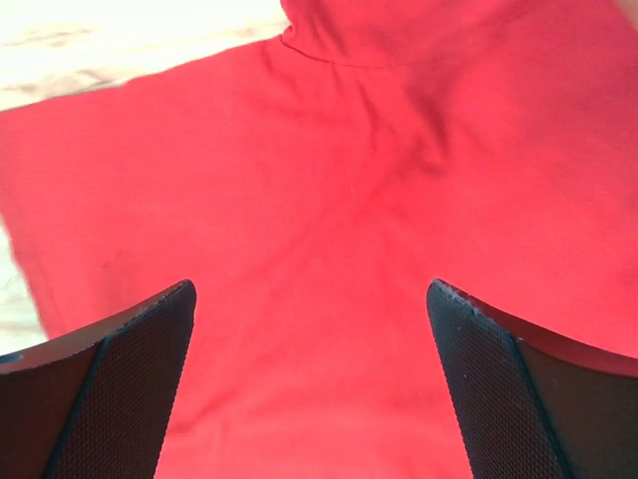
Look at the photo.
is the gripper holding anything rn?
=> nothing visible between the fingers
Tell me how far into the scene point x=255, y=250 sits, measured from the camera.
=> It's roughly 339 mm from the lens.
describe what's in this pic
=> A piece of red fabric, possibly a garment, is spread over a pale surface, with two dark gripper fingers at the lower corners.
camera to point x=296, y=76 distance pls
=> 293 mm.
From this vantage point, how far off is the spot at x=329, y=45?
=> The spot at x=329, y=45 sits about 280 mm away.
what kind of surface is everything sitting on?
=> It's a pale, light-coloured surface with faint streaks, possibly wood grain.
